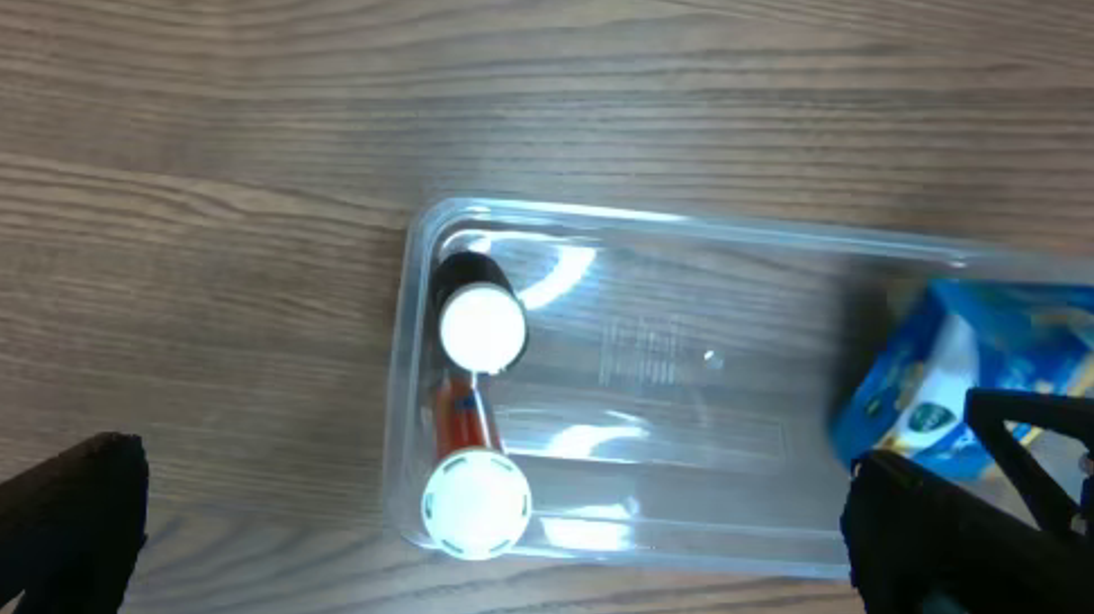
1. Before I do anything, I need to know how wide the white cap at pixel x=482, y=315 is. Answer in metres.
Maybe 0.029 m.
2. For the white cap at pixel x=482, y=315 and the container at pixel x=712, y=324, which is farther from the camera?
That would be the container.
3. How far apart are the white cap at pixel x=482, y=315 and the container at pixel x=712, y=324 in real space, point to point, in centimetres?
Straight line: 17.4 cm.
